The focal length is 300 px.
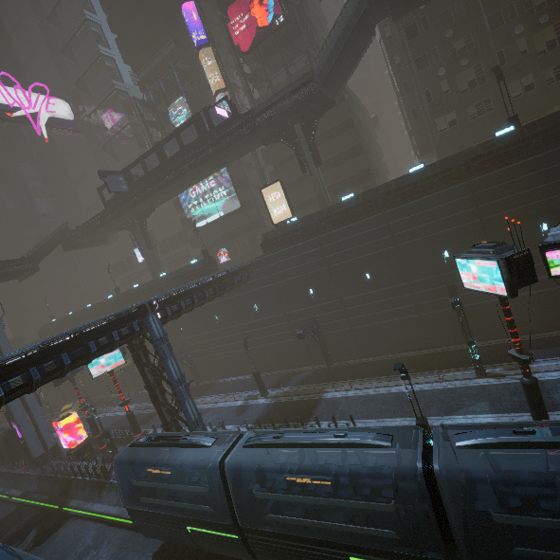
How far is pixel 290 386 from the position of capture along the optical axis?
28.2m

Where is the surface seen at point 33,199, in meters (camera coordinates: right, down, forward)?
(-52.75, -17.35, 65.78)

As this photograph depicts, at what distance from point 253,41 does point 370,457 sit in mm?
40482

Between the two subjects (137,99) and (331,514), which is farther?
(137,99)

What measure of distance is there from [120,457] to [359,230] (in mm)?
22226

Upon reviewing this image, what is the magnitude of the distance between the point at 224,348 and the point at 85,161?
50492 millimetres

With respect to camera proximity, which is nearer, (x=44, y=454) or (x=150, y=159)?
(x=44, y=454)

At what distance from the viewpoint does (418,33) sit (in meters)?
27.5

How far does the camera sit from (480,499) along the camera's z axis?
9226 millimetres

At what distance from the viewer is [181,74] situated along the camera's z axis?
40521 millimetres

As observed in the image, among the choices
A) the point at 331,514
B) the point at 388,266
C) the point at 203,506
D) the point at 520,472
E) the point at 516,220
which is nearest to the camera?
the point at 520,472

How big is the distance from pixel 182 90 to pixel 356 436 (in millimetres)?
44804

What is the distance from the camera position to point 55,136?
61.6m

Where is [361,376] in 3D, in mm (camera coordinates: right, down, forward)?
(6734, 7916, 24991)

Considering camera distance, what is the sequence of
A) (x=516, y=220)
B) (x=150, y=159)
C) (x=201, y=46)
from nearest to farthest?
1. (x=516, y=220)
2. (x=201, y=46)
3. (x=150, y=159)

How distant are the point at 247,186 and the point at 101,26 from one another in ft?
141

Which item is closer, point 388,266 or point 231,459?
point 231,459

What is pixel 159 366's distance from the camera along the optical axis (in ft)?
69.7

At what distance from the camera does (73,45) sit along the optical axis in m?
53.9

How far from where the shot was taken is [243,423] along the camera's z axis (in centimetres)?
2509

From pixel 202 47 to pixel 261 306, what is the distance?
109 ft

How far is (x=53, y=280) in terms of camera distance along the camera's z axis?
7487 centimetres

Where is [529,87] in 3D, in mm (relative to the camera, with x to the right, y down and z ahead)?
(21490, -16574, 25200)
